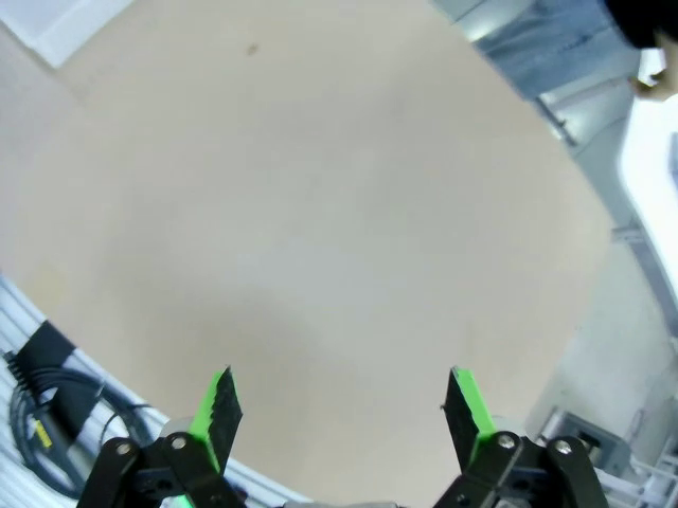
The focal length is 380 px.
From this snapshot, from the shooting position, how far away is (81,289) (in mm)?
314

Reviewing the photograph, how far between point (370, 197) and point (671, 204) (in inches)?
31.66

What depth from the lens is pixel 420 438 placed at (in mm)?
424

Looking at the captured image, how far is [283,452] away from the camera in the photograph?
1.225ft

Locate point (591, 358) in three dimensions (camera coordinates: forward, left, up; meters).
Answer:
(1.458, -1.137, -0.409)

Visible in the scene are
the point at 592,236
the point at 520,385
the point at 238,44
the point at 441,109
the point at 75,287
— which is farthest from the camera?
the point at 592,236

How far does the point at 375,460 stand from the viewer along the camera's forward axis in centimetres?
40.6

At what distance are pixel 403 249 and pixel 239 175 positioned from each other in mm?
189

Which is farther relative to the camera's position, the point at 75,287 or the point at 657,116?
the point at 657,116

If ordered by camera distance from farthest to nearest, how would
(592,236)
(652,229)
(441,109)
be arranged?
(652,229) > (592,236) > (441,109)

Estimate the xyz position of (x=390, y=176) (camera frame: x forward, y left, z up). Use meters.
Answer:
(0.411, -0.054, 0.101)

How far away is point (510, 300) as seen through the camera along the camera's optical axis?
464mm

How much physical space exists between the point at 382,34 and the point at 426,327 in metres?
0.36

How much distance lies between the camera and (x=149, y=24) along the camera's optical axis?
0.33 metres

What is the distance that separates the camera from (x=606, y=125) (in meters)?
1.47

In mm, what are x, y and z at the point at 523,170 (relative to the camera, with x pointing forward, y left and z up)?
(473, -249, 132)

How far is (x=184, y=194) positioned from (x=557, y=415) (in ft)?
5.39

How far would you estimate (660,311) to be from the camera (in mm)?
1688

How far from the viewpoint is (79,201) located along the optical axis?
12.34 inches

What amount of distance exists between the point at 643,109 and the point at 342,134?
759 millimetres

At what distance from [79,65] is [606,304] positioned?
77.44 inches

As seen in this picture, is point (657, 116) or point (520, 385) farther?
point (657, 116)
